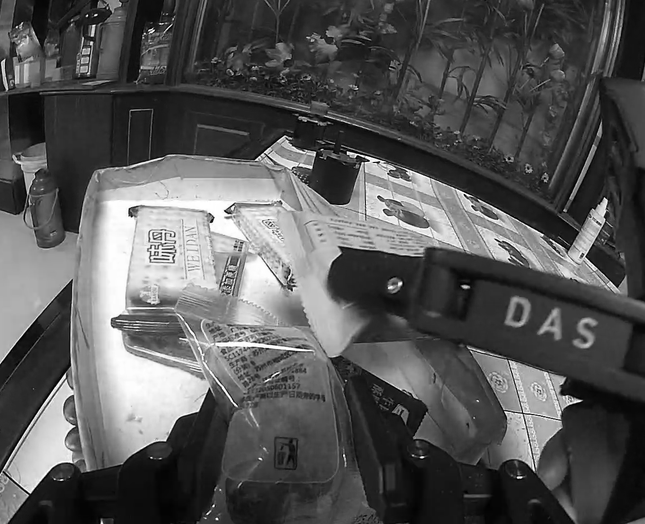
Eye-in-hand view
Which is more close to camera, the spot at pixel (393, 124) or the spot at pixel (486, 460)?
The spot at pixel (486, 460).

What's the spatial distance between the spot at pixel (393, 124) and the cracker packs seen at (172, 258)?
~131.4 cm.

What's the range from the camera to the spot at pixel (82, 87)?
~98.4 cm.

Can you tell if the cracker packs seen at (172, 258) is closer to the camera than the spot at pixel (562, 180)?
Yep.

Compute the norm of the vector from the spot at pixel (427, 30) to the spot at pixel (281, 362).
~144.1 cm.

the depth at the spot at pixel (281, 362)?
~10.5 cm.

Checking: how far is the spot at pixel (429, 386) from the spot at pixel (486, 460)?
~6.6 cm.

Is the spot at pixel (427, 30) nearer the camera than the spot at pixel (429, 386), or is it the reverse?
The spot at pixel (429, 386).

